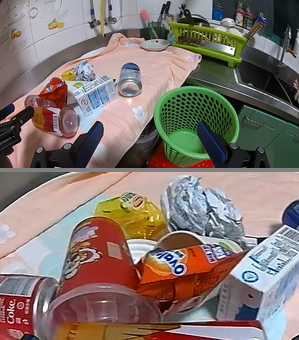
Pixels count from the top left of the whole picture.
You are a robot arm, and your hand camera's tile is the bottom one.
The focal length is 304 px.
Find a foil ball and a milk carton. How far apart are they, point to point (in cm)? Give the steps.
Foil ball: at (202, 209), depth ≈ 31.1 cm
Milk carton: at (271, 273), depth ≈ 24.6 cm
Gap in the image plane ≈ 8.0 cm
Depth gap = 31.1 - 24.6 = 6.5 cm
Distance = sqrt(gap in the image plane^2 + depth gap^2) = sqrt(8.0^2 + 6.5^2) = 10.3 cm
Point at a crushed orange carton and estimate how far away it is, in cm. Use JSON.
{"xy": [187, 273], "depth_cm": 20.1}
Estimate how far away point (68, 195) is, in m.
0.493
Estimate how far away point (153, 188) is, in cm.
54.5
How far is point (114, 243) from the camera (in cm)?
26.0
